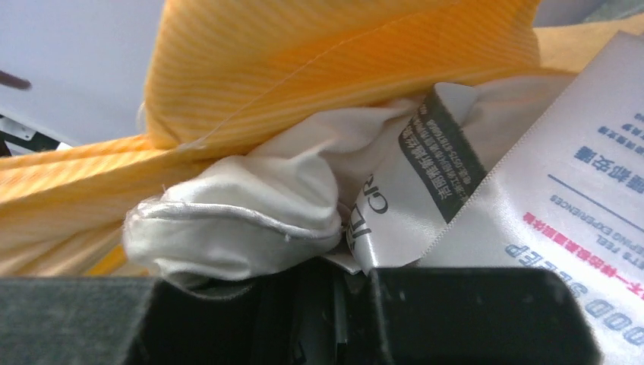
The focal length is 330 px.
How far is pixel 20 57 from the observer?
1.600ft

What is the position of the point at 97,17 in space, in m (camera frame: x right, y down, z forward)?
(-0.311, -0.221, 0.440)

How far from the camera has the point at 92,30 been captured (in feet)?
1.486

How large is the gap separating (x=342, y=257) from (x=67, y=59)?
0.592 meters

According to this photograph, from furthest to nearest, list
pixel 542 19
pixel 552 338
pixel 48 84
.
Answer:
pixel 48 84 > pixel 542 19 > pixel 552 338

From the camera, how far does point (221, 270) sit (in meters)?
0.079

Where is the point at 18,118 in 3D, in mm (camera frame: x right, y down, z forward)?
(-539, -109, 568)

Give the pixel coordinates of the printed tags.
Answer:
(578, 183)

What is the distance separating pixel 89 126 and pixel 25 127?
0.434 feet

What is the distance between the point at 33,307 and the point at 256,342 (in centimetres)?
3.9

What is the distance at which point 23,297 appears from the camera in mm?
32

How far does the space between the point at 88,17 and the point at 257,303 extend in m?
0.548

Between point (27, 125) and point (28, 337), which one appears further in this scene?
point (27, 125)

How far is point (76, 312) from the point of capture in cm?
3.1

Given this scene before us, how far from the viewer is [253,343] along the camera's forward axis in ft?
0.200

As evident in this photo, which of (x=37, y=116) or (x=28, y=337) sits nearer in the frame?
(x=28, y=337)

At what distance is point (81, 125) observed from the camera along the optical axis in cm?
57.2

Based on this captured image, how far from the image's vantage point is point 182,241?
7.8cm
